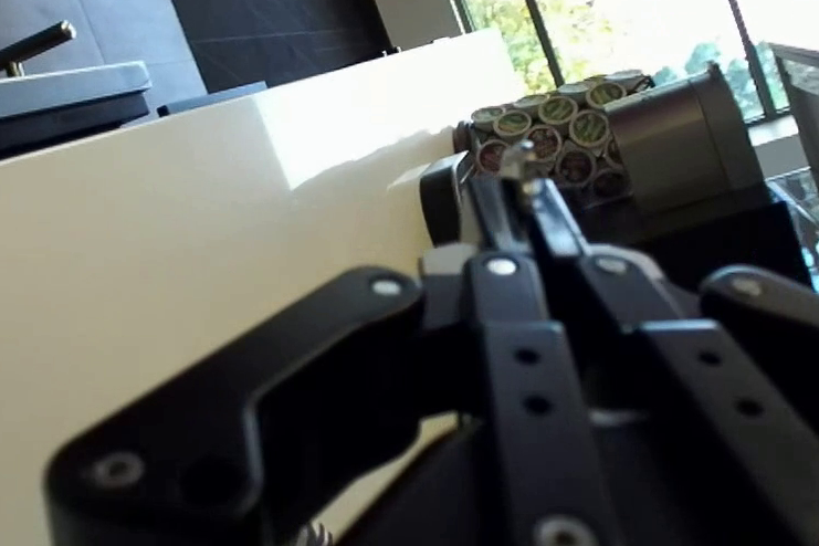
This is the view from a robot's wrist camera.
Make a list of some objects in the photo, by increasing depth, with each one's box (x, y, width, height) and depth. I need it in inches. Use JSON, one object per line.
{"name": "coffee pod", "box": [588, 166, 42, 36], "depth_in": 39.8}
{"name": "coffee pod", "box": [568, 108, 42, 41], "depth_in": 39.9}
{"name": "coffee pod", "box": [555, 144, 42, 44], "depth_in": 40.2}
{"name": "coffee pod", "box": [527, 126, 36, 49], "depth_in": 40.7}
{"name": "coffee pod", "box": [587, 80, 41, 28], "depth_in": 40.8}
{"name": "coffee pod", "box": [538, 95, 40, 37], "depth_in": 40.9}
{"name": "coffee pod", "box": [475, 140, 32, 34], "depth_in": 41.6}
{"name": "coffee pod", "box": [493, 111, 40, 32], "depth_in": 41.7}

